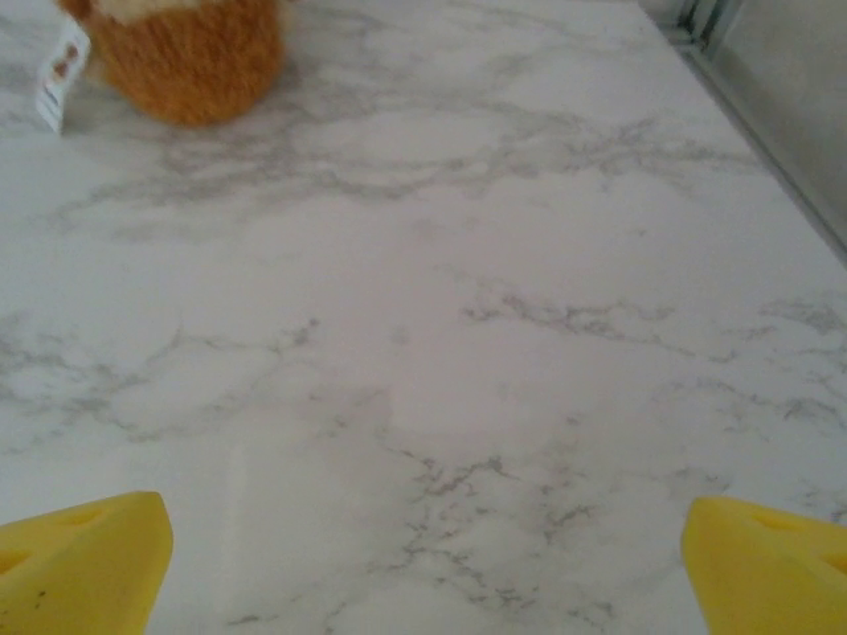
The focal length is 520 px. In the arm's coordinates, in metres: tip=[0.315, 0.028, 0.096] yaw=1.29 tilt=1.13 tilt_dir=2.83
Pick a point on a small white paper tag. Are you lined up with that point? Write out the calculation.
Small white paper tag: pixel (56, 80)
Going straight down, the gripper lands at: (407, 614)
Offset right in the image ≈ -0.192 m
Offset up in the image ≈ 0.236 m
Image right, in the arm's axes = (cos(yaw), sin(yaw)) = (cos(1.29), sin(1.29)) = (0.277, 0.961)
Image up, in the arm's axes = (-sin(yaw), cos(yaw)) = (-0.961, 0.277)
Move = offset right × image right + offset up × image up = -0.192 × (0.277, 0.961) + 0.236 × (-0.961, 0.277) = (-0.280, -0.119) m
Goal = tip + move = (0.315, 0.028) + (-0.280, -0.119) = (0.035, -0.091) m
Length of the move = √((-0.280)² + (-0.119)²) = 0.304 m
Lined up (within 0.02 m)? 0.304 ≥ 0.02, so no
